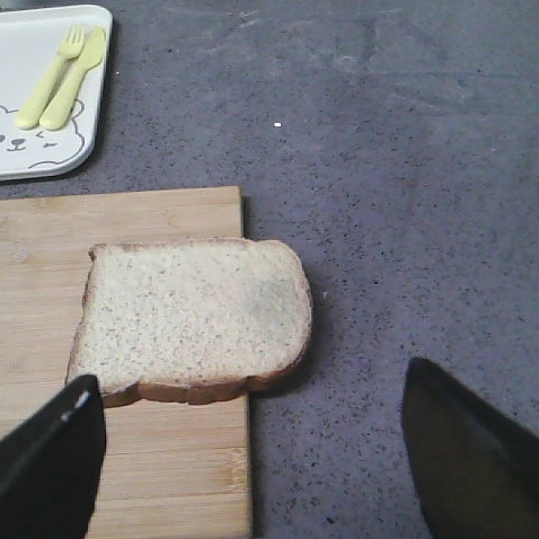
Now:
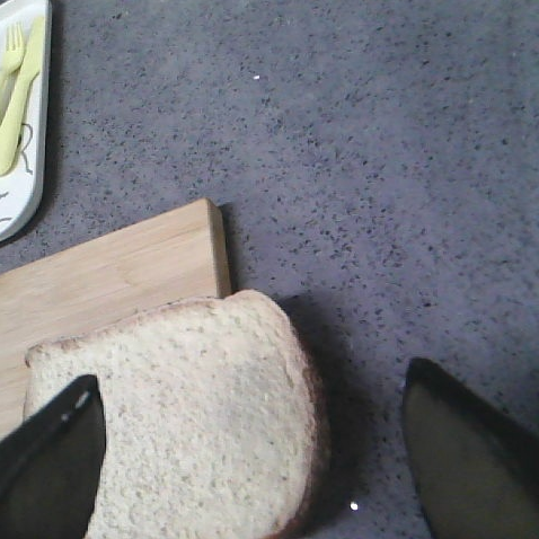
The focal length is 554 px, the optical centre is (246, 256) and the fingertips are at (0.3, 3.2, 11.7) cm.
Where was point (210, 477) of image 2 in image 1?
[236, 337]
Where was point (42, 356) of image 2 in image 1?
[105, 251]
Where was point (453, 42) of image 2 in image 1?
[413, 143]
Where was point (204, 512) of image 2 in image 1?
[230, 355]
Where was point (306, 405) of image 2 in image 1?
[306, 307]
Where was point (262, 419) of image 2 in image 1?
[276, 312]
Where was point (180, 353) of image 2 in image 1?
[221, 267]
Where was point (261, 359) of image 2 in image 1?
[278, 280]
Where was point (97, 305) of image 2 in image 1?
[142, 233]
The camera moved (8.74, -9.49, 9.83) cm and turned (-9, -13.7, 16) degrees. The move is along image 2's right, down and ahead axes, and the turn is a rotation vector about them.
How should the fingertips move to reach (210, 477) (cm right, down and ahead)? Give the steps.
Match in image 1: (236, 337)
Lens distortion: small
Without the rotation = (236, 337) rotated by (9, 13.7, -16) degrees = (380, 232)
Disparity in y = 232 − 477 = -245 px
Pixels from centre = 232 − 256 = -24 px
Depth = (focal length × move down − pixels from centre × move ahead) ÷ disparity = (554 × (-9.49) − (-24) × 9.83) ÷ (-245) = (-5257.46 − (-235.92)) ÷ (-245) = -5021.54 ÷ (-245) = 20.5 cm
Right of the camera = (x − centre x) × depth ÷ focal length = (210 − 246) × 20.5 ÷ 554 = -1.3 cm
Down from the camera = (y − centre y) × depth ÷ focal length = (477 − 256) × 20.5 ÷ 554 = 8.2 cm
From the fingertips = (right, down, depth) − fingertips = (-1.3, 8.2, 20.5) − (0.3, 3.2, 11.7) = (-1.6, 5.0, 8.8) cm
Between the fingers? no
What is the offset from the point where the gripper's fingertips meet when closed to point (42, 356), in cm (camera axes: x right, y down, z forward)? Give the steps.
Match in image 1: (105, 251)
Lens distortion: small
Without the rotation = (105, 251) rotated by (9, 13.7, -16) degrees = (230, 186)
Disparity in x = 230 − 42 = 188 px
Pixels from centre = 230 − 246 = -16 px
Depth = (focal length × move right − pixels from centre × move ahead) ÷ disparity = (554 × 8.74 − (-16) × 9.83) ÷ 188 = (4841.96 − (-157.28)) ÷ 188 = 4999.24 ÷ 188 = 26.6 cm
Right of the camera = (x − centre x) × depth ÷ focal length = (42 − 246) × 26.6 ÷ 554 = -9.8 cm
Down from the camera = (y − centre y) × depth ÷ focal length = (356 − 256) × 26.6 ÷ 554 = 4.8 cm
From the fingertips = (right, down, depth) − fingertips = (-9.8, 4.8, 26.6) − (0.3, 3.2, 11.7) = (-10.1, 1.6, 14.9) cm
Between the fingers? no
